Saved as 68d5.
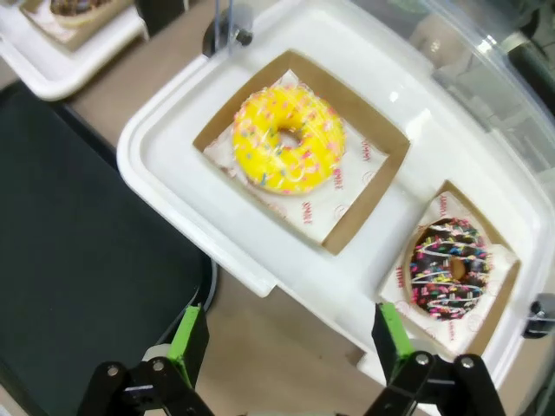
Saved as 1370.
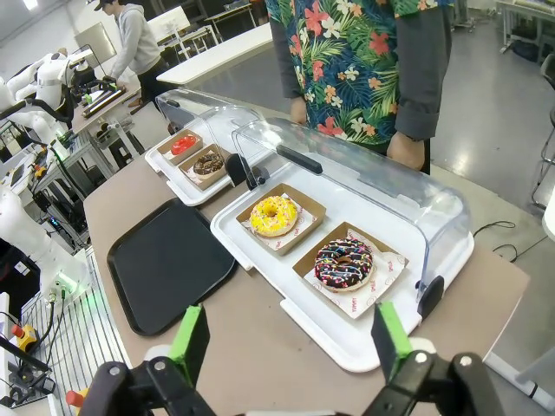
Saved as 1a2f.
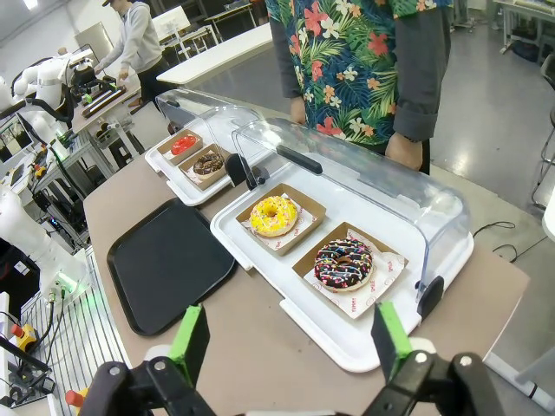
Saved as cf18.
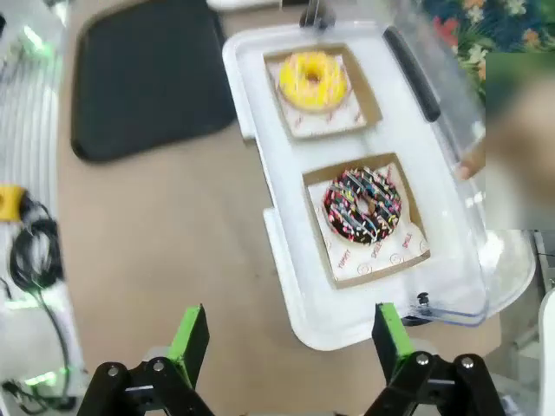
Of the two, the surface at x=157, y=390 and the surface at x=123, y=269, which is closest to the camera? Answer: the surface at x=157, y=390
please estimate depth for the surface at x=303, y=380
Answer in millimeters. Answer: about 345 millimeters
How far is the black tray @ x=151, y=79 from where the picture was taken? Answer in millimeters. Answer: about 422 millimeters
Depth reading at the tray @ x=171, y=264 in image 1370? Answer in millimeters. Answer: about 646 millimeters
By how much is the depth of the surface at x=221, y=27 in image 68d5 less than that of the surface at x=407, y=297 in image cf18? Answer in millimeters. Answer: 150 millimeters
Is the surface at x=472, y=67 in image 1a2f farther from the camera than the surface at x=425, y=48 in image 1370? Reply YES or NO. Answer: YES
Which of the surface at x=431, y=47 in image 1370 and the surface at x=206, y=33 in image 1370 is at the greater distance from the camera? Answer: the surface at x=206, y=33 in image 1370
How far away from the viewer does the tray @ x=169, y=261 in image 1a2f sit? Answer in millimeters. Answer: about 655 millimeters
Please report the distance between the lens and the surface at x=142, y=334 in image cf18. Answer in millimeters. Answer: about 345 millimeters
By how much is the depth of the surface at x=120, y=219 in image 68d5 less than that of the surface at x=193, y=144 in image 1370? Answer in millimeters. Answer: 702 millimeters
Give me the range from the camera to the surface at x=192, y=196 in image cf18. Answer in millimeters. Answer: about 386 millimeters
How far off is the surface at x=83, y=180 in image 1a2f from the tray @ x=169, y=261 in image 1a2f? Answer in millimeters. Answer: about 2251 millimeters
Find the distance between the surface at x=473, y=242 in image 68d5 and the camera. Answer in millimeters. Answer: about 243 millimeters
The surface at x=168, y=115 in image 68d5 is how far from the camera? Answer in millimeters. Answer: about 247 millimeters
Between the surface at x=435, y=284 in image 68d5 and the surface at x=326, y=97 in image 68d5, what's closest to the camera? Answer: the surface at x=435, y=284 in image 68d5
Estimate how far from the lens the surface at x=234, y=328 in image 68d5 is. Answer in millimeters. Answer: about 245 millimeters
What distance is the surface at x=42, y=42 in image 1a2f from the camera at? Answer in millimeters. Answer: about 3611 millimeters
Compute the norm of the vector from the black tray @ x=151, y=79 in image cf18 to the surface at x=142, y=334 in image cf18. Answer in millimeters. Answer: about 366 millimeters
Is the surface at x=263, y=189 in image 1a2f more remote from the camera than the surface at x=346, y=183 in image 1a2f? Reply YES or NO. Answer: YES
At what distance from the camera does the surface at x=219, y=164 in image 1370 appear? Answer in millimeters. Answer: about 816 millimeters
